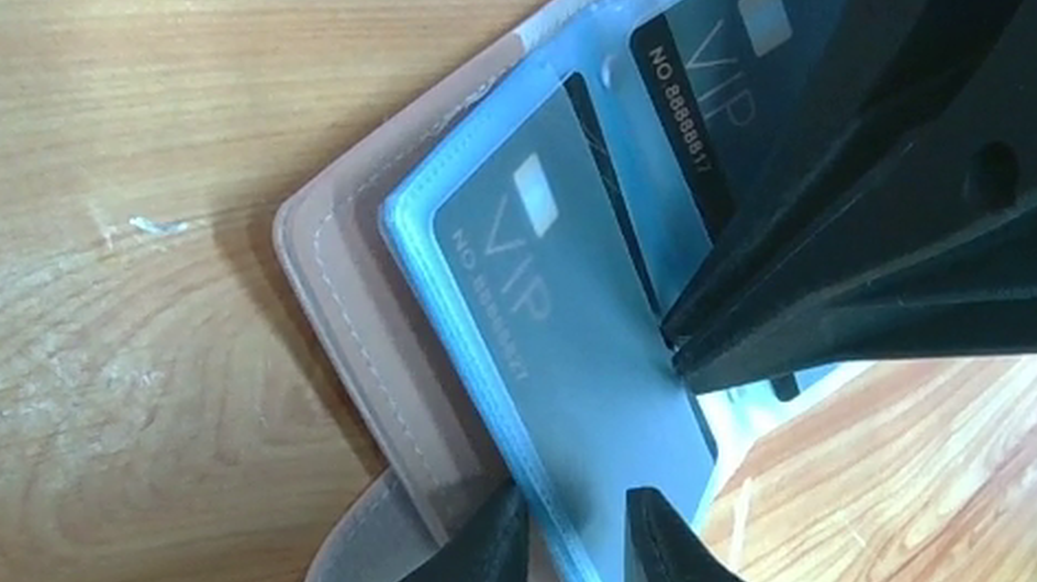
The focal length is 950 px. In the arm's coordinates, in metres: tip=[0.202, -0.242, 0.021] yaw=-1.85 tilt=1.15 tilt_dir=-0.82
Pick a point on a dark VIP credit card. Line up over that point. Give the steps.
Dark VIP credit card: pixel (730, 51)
Going straight down, the gripper lands at: (564, 501)
Error right in the image ≈ 0.031 m
Error up in the image ≈ 0.080 m
Image right, in the arm's axes = (cos(yaw), sin(yaw)) = (cos(-1.85), sin(-1.85)) = (-0.276, -0.961)
Image up, in the arm's axes = (-sin(yaw), cos(yaw)) = (0.961, -0.276)
Move = error right × image right + error up × image up = 0.031 × (-0.276, -0.961) + 0.080 × (0.961, -0.276) = (0.068, -0.052) m
New position = tip + move = (0.202, -0.242) + (0.068, -0.052) = (0.270, -0.294) m
Length of the move = √(0.068² + (-0.052)²) = 0.086 m
Already lined up (within 0.02 m)? 0.086 ≥ 0.02, so no
